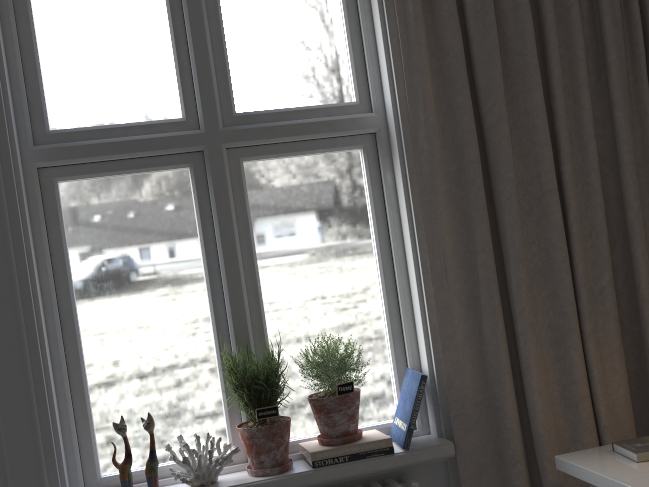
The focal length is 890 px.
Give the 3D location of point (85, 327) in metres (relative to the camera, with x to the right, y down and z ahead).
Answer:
(-0.67, 0.24, 2.52)

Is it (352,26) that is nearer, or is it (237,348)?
(237,348)

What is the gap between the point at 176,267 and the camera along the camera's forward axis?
2.58 m

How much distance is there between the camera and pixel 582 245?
2.59 meters

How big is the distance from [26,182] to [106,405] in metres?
0.66

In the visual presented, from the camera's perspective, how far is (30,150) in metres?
2.47

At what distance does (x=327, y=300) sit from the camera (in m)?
2.67

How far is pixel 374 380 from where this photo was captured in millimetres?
2688

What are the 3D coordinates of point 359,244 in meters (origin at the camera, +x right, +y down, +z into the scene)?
(0.11, 0.00, 2.70)

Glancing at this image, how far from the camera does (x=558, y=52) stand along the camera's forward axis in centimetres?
259

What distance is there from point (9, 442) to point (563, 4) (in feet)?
6.53

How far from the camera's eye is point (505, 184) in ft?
8.21

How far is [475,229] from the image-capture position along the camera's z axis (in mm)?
2514

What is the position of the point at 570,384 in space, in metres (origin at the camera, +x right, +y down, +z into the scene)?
(0.72, 0.41, 2.54)

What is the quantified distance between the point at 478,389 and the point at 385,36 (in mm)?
1066

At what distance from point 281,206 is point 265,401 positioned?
0.58 metres

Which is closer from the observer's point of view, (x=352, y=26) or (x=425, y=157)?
(x=425, y=157)

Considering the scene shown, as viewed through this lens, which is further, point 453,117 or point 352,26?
point 352,26

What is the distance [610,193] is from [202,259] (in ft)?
4.08

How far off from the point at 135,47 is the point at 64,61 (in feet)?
0.66

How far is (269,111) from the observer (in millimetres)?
2639
